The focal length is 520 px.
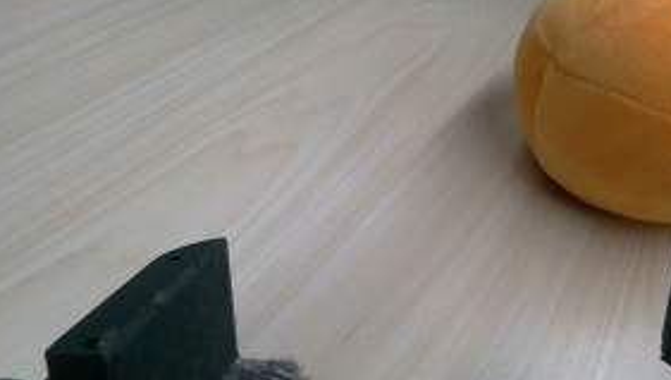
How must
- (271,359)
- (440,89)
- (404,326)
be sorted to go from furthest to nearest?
(440,89), (404,326), (271,359)

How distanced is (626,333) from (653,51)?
102 millimetres

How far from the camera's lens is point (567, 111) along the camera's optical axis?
0.181 meters

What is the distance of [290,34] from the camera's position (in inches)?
11.45

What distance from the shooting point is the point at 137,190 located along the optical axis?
21.2cm

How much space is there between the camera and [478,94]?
27.1cm

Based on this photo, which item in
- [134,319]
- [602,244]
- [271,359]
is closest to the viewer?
[134,319]

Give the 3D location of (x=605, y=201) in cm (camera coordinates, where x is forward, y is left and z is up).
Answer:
(19.8, -10.9, -0.4)

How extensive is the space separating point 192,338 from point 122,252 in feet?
0.403

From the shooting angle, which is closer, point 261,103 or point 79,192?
point 79,192

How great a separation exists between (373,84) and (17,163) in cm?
15.6

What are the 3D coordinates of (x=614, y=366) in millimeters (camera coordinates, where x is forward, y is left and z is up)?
(172, -101, -64)

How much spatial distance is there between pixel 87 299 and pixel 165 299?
12.1 centimetres

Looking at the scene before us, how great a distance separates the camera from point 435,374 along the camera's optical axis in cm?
16.7

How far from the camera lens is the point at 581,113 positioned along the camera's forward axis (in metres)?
0.177

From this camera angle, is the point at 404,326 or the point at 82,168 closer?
the point at 404,326

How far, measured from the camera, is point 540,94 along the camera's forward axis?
0.190 meters

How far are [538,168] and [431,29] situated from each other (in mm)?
116

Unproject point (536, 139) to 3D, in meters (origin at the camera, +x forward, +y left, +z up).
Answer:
(0.205, -0.082, 0.021)

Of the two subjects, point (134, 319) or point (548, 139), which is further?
point (548, 139)

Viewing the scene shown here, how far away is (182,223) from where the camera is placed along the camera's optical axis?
203 mm

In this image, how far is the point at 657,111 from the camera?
15.9cm
